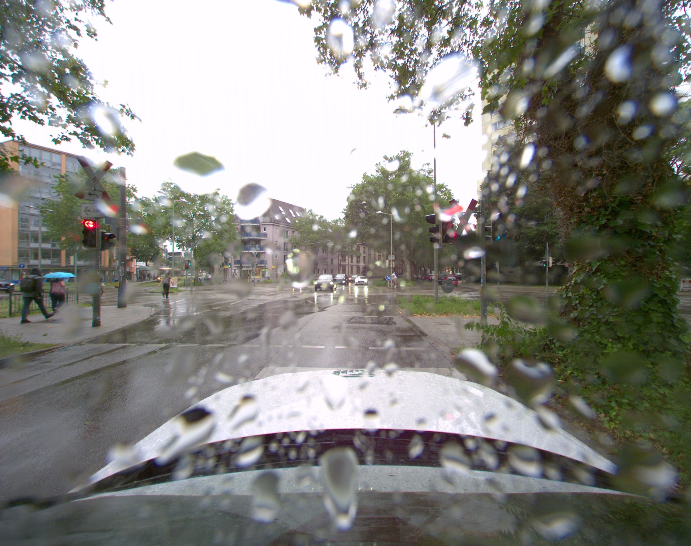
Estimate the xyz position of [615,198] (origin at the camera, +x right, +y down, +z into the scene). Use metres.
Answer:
(23.61, -6.44, 23.05)

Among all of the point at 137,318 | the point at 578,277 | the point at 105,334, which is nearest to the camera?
the point at 105,334

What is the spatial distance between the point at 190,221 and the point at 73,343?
35.9 m

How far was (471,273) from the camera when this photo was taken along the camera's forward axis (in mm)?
44896

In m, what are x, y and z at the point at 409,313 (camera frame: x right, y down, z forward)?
(2.14, 1.49, 9.38)

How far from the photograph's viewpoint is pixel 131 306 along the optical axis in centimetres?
1282

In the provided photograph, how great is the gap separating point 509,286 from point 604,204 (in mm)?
27685

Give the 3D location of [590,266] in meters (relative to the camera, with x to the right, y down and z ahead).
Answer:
(33.23, -0.66, 35.78)

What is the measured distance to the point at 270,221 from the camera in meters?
53.4

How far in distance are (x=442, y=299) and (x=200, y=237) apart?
38.4 metres

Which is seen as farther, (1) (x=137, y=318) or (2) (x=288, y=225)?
(2) (x=288, y=225)

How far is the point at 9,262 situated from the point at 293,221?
46601mm

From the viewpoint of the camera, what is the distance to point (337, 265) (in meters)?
73.0

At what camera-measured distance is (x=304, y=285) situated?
32728mm

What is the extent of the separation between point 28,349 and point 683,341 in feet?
46.5

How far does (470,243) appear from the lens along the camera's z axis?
7.04m

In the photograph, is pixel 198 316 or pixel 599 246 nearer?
pixel 198 316

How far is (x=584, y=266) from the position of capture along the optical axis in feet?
123

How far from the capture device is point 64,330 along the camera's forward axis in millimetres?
7283

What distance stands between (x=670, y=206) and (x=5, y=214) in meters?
85.8

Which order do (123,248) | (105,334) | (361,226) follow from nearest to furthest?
1. (105,334)
2. (123,248)
3. (361,226)

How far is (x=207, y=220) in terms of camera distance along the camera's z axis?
3636 cm

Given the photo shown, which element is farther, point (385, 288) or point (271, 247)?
point (271, 247)
